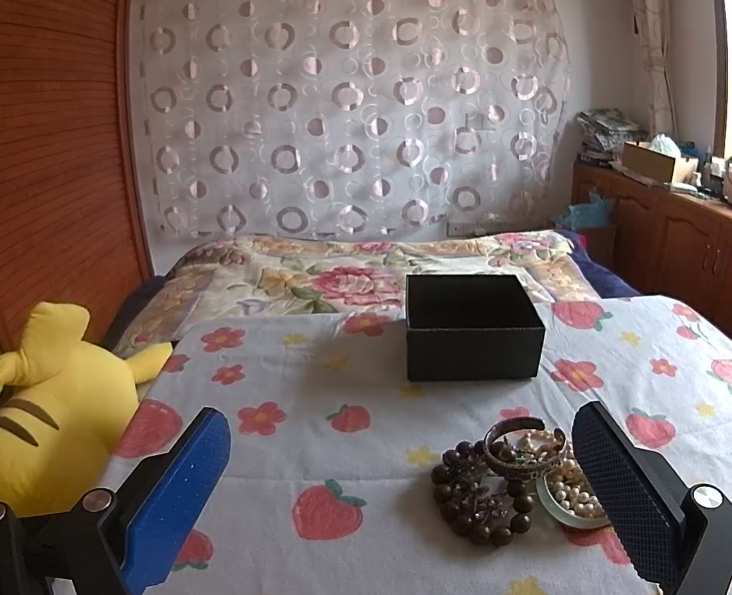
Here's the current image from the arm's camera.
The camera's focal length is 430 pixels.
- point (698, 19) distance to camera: 1.27 metres
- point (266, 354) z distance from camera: 0.45 metres
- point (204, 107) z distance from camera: 1.90 metres
